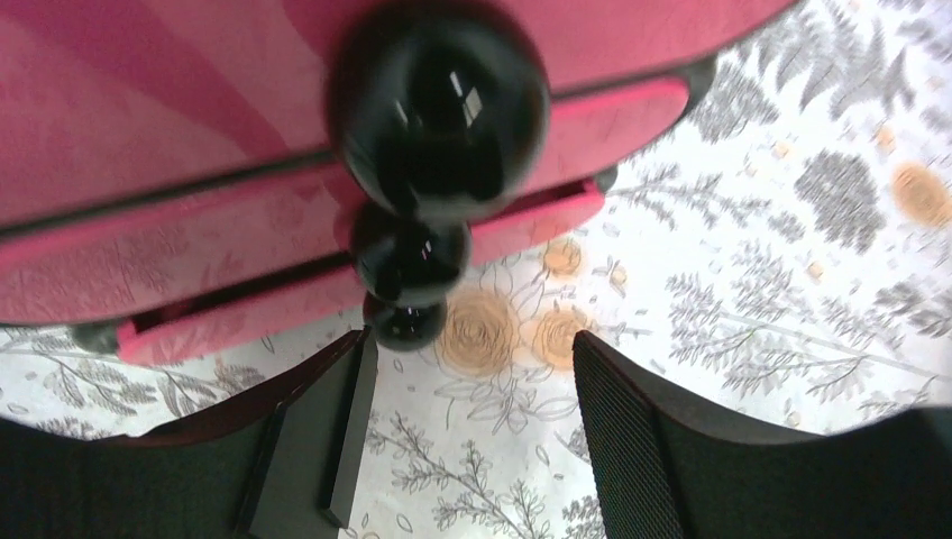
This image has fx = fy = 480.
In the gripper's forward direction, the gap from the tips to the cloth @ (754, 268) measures 8 cm.
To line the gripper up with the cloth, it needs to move 15 cm right.
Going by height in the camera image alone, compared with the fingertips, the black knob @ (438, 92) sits higher.
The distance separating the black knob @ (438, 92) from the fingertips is 10 cm.
